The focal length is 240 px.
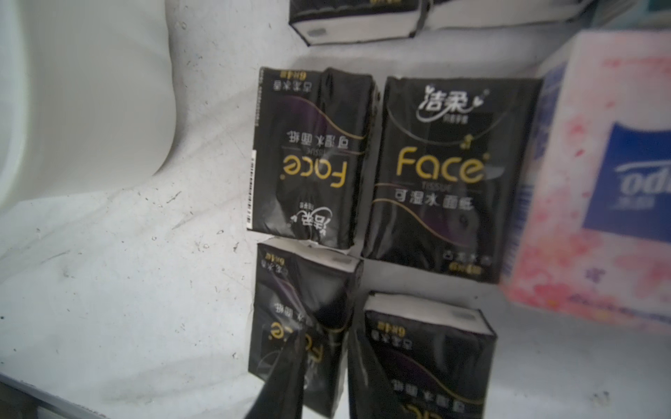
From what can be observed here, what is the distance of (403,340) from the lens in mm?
89

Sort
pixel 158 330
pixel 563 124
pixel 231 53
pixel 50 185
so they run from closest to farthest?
1. pixel 563 124
2. pixel 50 185
3. pixel 231 53
4. pixel 158 330

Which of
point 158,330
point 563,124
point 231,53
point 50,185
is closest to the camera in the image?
point 563,124

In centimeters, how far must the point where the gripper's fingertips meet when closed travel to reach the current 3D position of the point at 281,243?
4.4

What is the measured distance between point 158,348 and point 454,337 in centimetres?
18.5

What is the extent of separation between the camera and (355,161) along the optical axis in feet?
0.288

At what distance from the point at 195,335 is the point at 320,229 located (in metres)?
0.120

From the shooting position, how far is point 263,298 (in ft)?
0.351

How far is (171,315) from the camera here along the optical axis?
15.5 centimetres

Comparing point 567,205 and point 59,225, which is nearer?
point 567,205

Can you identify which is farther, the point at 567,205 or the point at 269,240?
the point at 269,240

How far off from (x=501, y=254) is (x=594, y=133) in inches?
1.54

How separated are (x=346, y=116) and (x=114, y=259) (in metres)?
0.185

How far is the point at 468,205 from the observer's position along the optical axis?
0.077 metres

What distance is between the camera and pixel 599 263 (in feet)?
0.217

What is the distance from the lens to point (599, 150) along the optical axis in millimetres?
64

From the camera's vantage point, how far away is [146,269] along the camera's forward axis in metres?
0.156

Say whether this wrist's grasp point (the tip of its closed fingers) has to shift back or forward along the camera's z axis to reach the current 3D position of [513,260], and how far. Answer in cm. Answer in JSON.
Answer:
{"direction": "back", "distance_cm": 2.0}

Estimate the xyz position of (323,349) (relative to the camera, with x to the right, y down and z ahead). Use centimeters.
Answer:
(-0.2, 5.4, 9.8)

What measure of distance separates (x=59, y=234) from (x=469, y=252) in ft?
0.887

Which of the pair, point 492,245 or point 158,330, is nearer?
point 492,245

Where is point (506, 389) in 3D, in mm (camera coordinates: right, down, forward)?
(78, 73, 103)

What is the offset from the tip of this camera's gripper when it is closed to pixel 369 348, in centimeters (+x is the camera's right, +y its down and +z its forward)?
(1.4, -0.6, -1.4)

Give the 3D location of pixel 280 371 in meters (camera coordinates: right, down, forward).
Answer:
(-0.014, 0.045, 0.070)

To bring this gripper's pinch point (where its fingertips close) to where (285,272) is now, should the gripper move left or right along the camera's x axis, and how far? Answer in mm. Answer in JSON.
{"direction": "left", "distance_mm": 19}

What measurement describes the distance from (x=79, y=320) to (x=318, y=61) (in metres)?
0.250

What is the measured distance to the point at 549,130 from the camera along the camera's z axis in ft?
0.222
